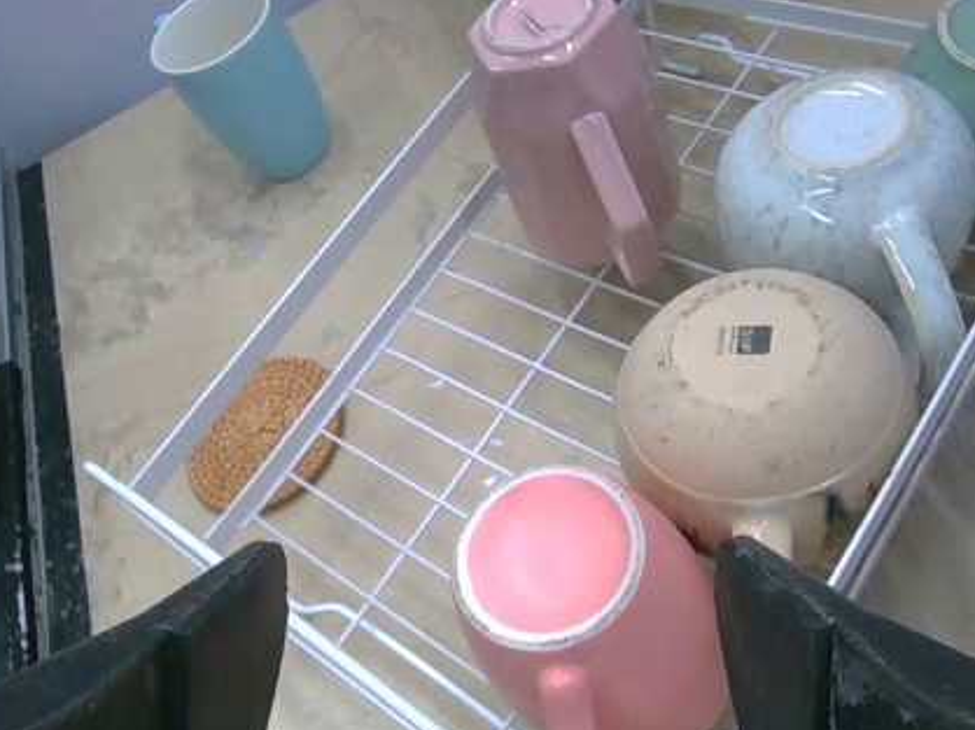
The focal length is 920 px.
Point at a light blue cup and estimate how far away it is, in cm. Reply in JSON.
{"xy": [227, 54], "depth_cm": 53.2}
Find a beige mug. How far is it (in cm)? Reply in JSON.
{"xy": [766, 404], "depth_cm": 27.7}
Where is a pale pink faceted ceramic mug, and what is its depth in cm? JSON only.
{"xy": [579, 586], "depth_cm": 25.3}
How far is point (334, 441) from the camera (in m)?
0.50
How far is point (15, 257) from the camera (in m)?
0.69
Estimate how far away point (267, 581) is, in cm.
13.8
